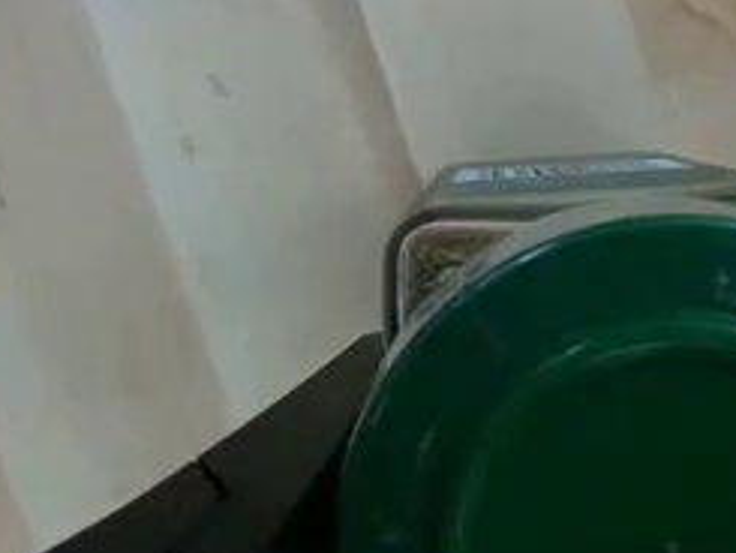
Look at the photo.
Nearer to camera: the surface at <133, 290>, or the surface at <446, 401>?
The surface at <446, 401>.
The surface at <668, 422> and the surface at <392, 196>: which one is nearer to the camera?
The surface at <668, 422>.
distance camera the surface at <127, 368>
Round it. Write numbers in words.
Eighteen centimetres.
